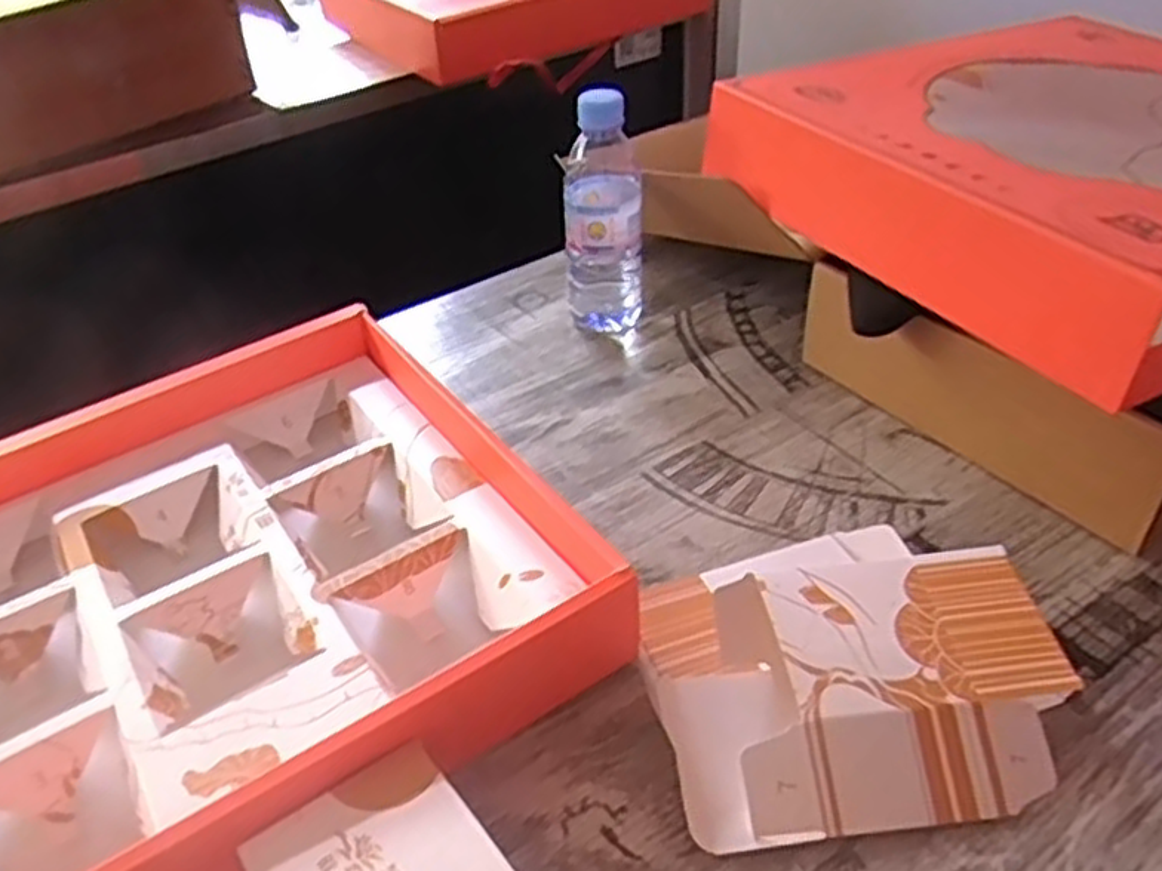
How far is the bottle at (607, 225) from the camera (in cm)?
71.0
